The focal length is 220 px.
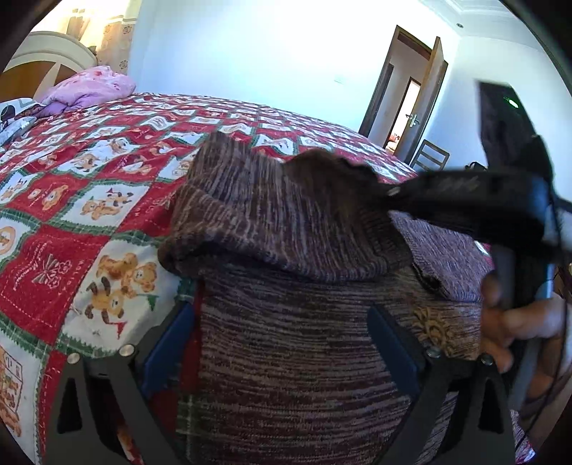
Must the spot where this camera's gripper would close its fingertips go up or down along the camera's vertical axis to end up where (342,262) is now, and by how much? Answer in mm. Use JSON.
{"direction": "up", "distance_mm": 22}

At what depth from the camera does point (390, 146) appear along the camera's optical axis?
12.105ft

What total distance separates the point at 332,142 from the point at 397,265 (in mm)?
535

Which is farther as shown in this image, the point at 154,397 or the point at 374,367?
the point at 374,367

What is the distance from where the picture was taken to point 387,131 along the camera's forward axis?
352.3cm

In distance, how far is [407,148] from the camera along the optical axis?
203.4cm

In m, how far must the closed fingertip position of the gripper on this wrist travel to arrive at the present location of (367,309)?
0.061

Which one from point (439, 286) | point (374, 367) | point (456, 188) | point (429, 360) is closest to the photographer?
point (429, 360)

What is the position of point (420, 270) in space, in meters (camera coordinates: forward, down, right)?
(0.188, 0.027, 0.143)

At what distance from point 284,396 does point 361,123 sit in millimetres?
2587

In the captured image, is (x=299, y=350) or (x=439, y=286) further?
(x=439, y=286)

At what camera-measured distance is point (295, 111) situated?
75.80 inches

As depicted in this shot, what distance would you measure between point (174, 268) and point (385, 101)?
14.853ft

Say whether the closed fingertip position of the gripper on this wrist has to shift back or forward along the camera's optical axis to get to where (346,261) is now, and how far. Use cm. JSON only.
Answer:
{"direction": "forward", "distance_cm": 2.3}

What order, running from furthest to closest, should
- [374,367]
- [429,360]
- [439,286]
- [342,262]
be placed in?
[439,286] > [342,262] > [374,367] > [429,360]

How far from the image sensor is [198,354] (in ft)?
0.289

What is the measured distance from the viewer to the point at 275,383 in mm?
87

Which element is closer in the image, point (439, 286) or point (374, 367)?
point (374, 367)

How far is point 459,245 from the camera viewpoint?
26.2cm

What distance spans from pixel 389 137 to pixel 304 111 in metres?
2.633

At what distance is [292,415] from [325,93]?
2425 millimetres

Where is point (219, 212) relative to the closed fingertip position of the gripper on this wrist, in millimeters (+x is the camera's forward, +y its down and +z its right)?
(1, -54, -37)

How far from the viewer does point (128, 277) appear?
10.6cm

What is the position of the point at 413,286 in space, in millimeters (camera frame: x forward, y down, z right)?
(167, 38, 120)

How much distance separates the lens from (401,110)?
10.537ft

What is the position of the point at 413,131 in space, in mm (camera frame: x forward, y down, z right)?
(1858, -1243, 1475)

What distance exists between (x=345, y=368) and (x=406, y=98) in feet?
15.654
